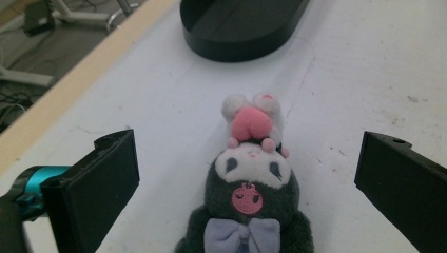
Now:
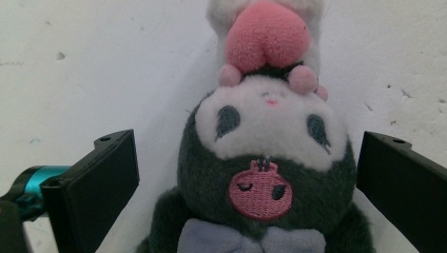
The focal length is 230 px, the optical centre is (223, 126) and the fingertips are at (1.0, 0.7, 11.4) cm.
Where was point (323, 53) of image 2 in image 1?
[291, 128]
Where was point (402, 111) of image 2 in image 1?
[339, 163]
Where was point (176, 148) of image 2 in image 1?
[201, 184]
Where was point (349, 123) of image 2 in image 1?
[307, 171]
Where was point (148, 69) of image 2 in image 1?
[182, 136]
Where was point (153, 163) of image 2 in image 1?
[185, 195]
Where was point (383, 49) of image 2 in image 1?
[327, 125]
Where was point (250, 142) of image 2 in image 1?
[242, 174]
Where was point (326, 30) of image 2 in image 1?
[292, 114]
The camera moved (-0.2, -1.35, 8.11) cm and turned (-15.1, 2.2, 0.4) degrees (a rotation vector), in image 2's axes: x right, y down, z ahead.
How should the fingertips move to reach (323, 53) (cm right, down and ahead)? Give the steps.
Same point in image 1: (291, 128)
Lens distortion: small
Without the rotation = (291, 128) rotated by (15.1, -2.2, -0.4) degrees = (283, 66)
Disparity in x = 283 − 323 = -40 px
Pixels from centre = 283 − 223 = 60 px
Depth = (focal length × move right − pixels from centre × move ahead) ÷ disparity = (230 × (-0.2) − 60 × 8.11) ÷ (-40) = (-46 − 486.6) ÷ (-40) = -532.6 ÷ (-40) = 13.3 cm
Right of the camera = (x − centre x) × depth ÷ focal length = (323 − 223) × 13.3 ÷ 230 = 5.8 cm
Down from the camera = (y − centre y) × depth ÷ focal length = (53 − 126) × 13.3 ÷ 230 = -4.2 cm
From the fingertips = (right, down, depth) − fingertips = (5.8, -4.2, 13.3) − (1.0, 0.7, 11.4) = (4.8, -4.9, 1.9) cm
Between the fingers? no
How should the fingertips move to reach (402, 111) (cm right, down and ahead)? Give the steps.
Same point in image 1: (339, 163)
Lens distortion: small
Without the rotation = (339, 163) rotated by (15.1, -2.2, -0.4) degrees = (327, 101)
Disparity in x = 327 − 402 = -75 px
Pixels from centre = 327 − 223 = 104 px
Depth = (focal length × move right − pixels from centre × move ahead) ÷ disparity = (230 × (-0.2) − 104 × 8.11) ÷ (-75) = (-46 − 843.44) ÷ (-75) = -889.44 ÷ (-75) = 11.9 cm
Right of the camera = (x − centre x) × depth ÷ focal length = (402 − 223) × 11.9 ÷ 230 = 9.3 cm
Down from the camera = (y − centre y) × depth ÷ focal length = (111 − 126) × 11.9 ÷ 230 = -0.8 cm
From the fingertips = (right, down, depth) − fingertips = (9.3, -0.8, 11.9) − (1.0, 0.7, 11.4) = (8.3, -1.5, 0.5) cm
Between the fingers? no
